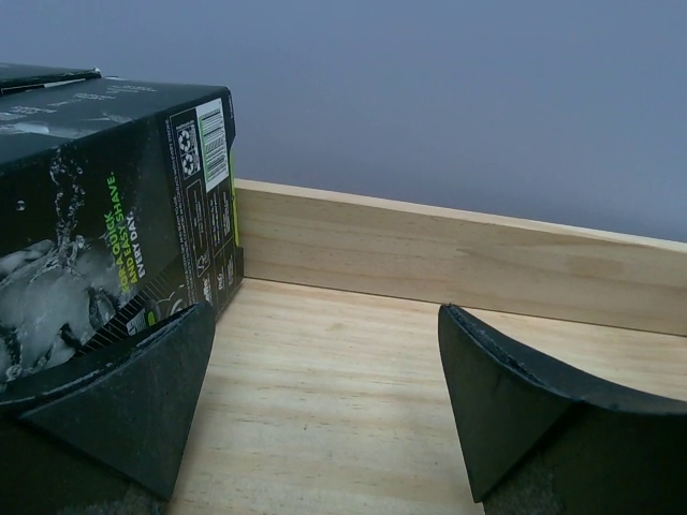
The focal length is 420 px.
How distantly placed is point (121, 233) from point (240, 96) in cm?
14.2

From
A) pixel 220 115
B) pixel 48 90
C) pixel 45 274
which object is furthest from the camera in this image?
pixel 220 115

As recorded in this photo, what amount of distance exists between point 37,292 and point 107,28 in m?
0.195

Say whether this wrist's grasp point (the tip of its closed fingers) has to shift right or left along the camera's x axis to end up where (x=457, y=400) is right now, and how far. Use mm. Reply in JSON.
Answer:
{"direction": "right", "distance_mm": 40}

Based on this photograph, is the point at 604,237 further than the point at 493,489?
Yes

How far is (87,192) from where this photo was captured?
0.103 m

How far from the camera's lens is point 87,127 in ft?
0.355

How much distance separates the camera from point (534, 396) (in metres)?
0.076

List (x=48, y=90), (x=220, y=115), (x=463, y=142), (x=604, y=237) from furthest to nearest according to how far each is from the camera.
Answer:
(x=463, y=142) > (x=604, y=237) > (x=220, y=115) > (x=48, y=90)

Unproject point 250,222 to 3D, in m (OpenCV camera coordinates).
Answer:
(-0.045, -0.020, 0.212)

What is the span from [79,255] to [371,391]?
0.114 m

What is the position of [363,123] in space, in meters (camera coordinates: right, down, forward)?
(0.012, -0.076, 0.232)

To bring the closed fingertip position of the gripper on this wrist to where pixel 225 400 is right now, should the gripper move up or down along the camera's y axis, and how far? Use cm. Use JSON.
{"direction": "down", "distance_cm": 3.4}

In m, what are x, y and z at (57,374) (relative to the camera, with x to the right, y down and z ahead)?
(-0.057, 0.022, 0.083)

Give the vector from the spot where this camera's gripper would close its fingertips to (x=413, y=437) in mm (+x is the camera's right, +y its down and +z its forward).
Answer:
(31, 46, 3)

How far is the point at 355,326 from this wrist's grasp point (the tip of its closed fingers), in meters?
0.056

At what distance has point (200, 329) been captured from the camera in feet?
0.445

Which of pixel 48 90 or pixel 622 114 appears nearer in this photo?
pixel 48 90

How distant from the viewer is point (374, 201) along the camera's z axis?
21.1cm

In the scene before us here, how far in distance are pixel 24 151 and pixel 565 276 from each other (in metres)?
0.225

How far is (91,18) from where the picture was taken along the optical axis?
221 mm

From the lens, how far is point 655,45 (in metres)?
0.195

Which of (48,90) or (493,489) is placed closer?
(493,489)

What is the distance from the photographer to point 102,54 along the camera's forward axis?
0.753 feet

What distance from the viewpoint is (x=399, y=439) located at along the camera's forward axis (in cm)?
15.1

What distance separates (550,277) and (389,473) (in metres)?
0.136

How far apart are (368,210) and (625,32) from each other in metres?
0.145
